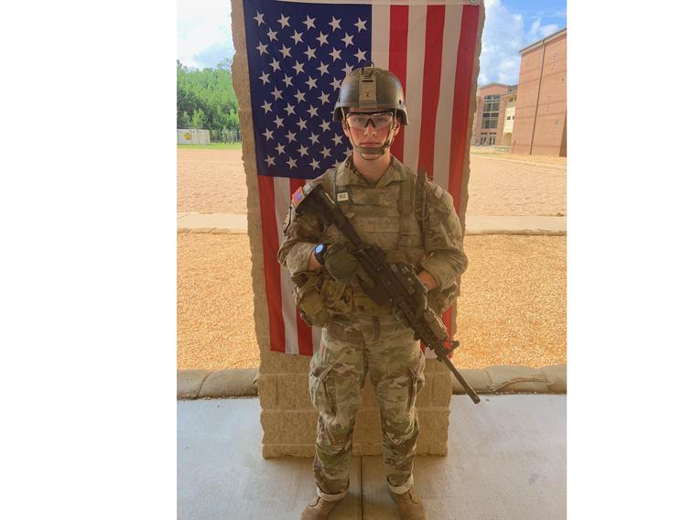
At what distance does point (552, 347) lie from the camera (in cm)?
569

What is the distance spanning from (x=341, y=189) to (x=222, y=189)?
13.0 metres

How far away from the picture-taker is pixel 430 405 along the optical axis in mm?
3448

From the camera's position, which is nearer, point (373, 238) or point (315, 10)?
point (373, 238)

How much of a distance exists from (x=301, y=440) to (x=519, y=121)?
1488cm

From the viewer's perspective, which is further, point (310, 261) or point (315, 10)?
point (315, 10)

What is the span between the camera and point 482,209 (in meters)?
12.4

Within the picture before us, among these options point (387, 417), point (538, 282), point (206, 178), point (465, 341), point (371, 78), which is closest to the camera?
point (371, 78)

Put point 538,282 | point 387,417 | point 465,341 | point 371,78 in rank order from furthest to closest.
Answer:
1. point 538,282
2. point 465,341
3. point 387,417
4. point 371,78

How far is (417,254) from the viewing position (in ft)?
8.13

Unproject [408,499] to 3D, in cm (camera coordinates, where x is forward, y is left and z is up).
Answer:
(287, -42, -162)

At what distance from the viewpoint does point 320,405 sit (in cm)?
271

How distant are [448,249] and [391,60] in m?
1.44

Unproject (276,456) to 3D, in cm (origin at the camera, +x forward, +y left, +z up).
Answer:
(356, 58, -162)

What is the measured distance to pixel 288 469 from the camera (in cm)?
343

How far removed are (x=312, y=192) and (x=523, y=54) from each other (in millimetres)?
13448

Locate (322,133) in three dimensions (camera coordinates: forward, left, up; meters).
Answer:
(3.07, 0.17, 0.90)

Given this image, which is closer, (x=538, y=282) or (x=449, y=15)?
(x=449, y=15)

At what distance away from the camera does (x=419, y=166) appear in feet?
10.2

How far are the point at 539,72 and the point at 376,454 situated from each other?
48.6 feet

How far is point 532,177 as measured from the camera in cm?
1451

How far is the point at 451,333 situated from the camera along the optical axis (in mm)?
3413

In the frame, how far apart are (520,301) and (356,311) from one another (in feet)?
17.5
